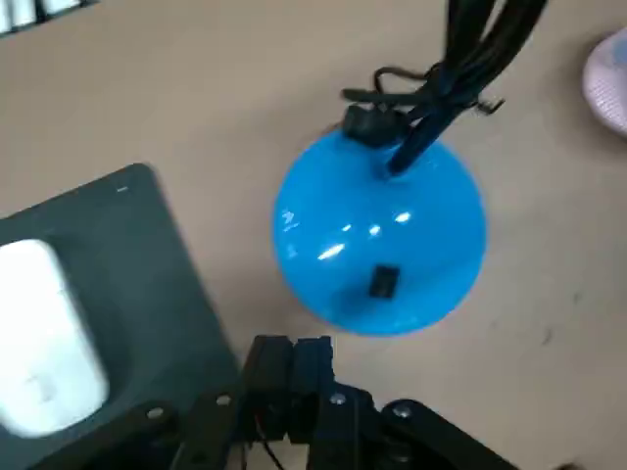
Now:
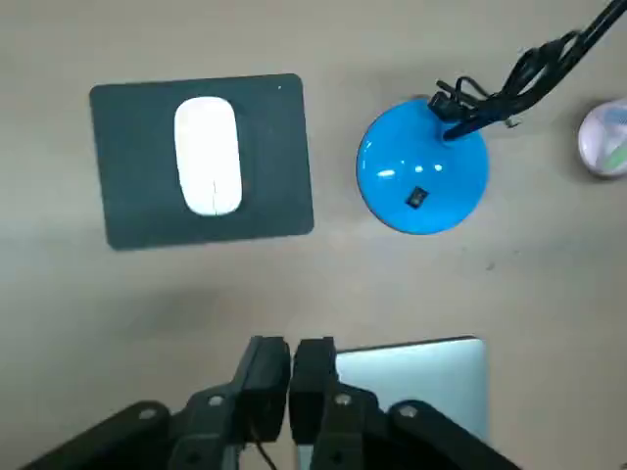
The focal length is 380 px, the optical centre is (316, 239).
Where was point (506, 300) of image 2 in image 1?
[597, 379]
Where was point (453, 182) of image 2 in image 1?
[432, 231]
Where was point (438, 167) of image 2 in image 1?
[401, 218]
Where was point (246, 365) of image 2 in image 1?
on the gripper
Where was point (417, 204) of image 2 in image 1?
[388, 293]
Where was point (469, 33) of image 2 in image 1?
[370, 18]
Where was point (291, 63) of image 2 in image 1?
[127, 149]
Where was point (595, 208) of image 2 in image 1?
out of view
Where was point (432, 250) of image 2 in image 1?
[445, 345]
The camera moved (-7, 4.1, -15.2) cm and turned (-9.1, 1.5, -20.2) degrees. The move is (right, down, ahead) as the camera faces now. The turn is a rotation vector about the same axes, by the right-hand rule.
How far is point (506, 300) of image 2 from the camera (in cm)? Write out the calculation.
In image 1: (597, 379)
Lens distortion: small
With the camera's turn undone = (597, 379) rotated by (9.1, -1.5, 20.2) degrees = (516, 392)
Disparity in y = 392 − 300 = 92 px
Pixels from centre = 392 − 239 = 153 px
Depth = (focal length × move down − pixels from centre × move ahead) ÷ disparity = (380 × 4.1 − 153 × (-15.2)) ÷ 92 = (1558 − (-2325.6)) ÷ 92 = 3883.6 ÷ 92 = 42.2 cm
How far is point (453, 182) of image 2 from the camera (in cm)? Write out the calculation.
In image 1: (432, 231)
Lens distortion: small
With the camera's turn undone = (432, 231) rotated by (9.1, -1.5, 20.2) degrees = (428, 211)
Disparity in y = 211 − 182 = 29 px
Pixels from centre = 211 − 239 = -28 px
Depth = (focal length × move down − pixels from centre × move ahead) ÷ disparity = (380 × 4.1 − (-28) × (-15.2)) ÷ 29 = (1558 − 425.6) ÷ 29 = 1132.4 ÷ 29 = 39.0 cm
